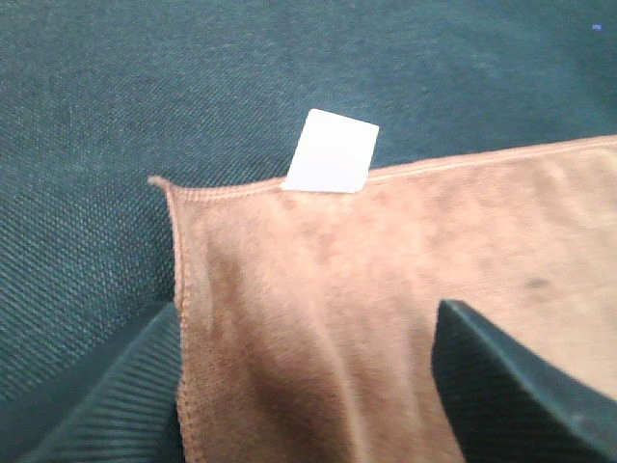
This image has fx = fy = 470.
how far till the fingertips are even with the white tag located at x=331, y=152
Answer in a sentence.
Along where the gripper points, the separation between its tips and the white tag located at x=331, y=152 is 9.6 cm.
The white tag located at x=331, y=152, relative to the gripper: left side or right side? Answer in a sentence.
From the hand's current position, the white tag located at x=331, y=152 is to the right.
